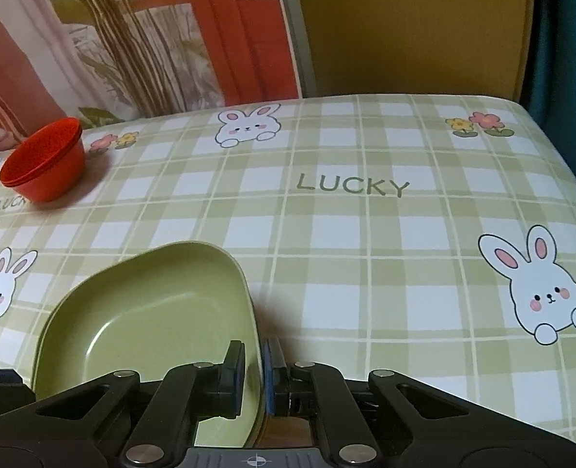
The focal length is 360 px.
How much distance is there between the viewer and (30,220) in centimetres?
34.9

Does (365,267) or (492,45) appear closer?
(365,267)

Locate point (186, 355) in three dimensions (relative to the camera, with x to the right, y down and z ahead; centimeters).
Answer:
(-4.9, 5.9, 16.6)

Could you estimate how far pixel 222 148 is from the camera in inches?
14.54

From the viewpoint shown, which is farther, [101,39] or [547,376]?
[101,39]

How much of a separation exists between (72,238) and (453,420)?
0.356 meters

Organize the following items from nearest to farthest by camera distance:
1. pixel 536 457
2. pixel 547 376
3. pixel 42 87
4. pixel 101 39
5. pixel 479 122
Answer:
1. pixel 536 457
2. pixel 547 376
3. pixel 479 122
4. pixel 101 39
5. pixel 42 87

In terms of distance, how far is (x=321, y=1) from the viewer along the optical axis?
1.224ft

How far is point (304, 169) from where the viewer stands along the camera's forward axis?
12.87 inches

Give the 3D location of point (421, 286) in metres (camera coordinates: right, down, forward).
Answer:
(0.091, 0.034, 0.233)

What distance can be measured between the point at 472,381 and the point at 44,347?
25.4 cm

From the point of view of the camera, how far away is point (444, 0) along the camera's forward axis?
1.123ft

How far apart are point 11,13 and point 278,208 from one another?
486mm

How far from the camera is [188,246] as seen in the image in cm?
18.6

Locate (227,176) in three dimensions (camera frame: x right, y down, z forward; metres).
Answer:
(-0.056, -0.055, 0.337)

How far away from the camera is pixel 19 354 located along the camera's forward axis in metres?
0.232

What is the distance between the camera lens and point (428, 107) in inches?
14.98

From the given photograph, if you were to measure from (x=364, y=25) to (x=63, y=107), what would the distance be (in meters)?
0.482

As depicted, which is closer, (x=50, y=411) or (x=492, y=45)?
(x=50, y=411)

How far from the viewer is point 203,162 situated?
0.358 metres

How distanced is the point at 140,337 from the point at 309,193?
0.184 m

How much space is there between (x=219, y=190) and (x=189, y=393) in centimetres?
26.3

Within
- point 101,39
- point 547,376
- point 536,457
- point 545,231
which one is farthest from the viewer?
point 101,39
